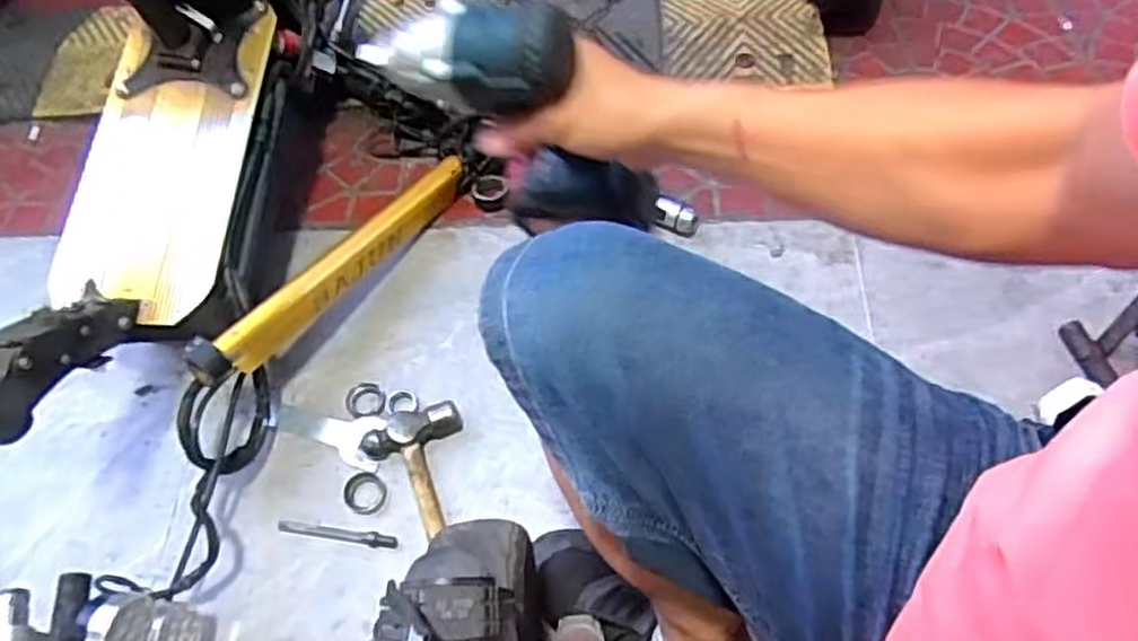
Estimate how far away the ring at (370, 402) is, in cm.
93.7
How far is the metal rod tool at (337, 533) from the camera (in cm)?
86.5
